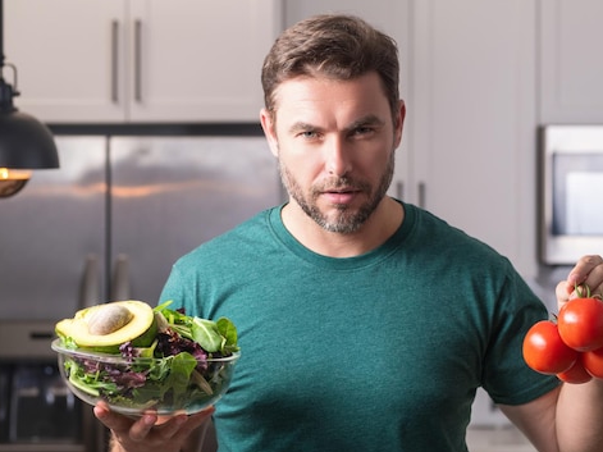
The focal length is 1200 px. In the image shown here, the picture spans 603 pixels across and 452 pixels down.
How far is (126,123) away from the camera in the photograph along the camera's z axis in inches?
147

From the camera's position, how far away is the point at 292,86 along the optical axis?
1810mm

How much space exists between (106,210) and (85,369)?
2.09 metres

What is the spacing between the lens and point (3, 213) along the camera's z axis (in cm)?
361

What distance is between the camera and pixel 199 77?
3.70 meters

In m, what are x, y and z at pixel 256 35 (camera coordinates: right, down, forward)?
(-0.14, -0.58, 3.68)

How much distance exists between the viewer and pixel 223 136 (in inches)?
147

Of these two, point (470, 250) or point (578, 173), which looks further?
point (578, 173)

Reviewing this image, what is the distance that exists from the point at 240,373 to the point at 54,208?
187cm

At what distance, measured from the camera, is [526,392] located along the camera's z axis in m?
1.90

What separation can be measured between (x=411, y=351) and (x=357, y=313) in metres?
0.10

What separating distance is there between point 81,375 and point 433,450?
1.88 ft

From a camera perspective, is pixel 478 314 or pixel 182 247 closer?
pixel 478 314

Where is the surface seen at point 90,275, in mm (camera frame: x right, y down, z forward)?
(-622, 147, 3555)

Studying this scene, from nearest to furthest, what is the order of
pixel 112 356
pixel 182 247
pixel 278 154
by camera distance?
pixel 112 356, pixel 278 154, pixel 182 247

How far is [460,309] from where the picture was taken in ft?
6.18

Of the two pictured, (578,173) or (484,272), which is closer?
(484,272)

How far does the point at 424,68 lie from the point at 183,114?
0.82 meters

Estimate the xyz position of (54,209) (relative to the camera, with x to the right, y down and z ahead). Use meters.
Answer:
(-0.74, -0.05, 3.61)

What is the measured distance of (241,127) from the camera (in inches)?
148

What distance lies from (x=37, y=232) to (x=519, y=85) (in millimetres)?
1611

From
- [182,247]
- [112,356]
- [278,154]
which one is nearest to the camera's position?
[112,356]

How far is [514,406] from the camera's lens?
6.38ft
